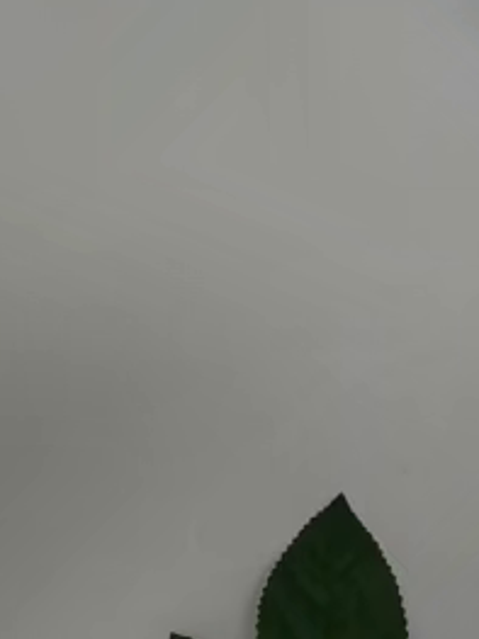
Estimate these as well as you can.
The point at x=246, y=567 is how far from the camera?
roughly 0.289 m
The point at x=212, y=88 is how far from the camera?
roughly 0.362 m
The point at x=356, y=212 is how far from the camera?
roughly 0.356 m
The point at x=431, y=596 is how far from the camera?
roughly 0.301 m
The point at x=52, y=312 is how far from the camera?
roughly 0.306 m
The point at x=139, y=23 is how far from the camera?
roughly 0.365 m
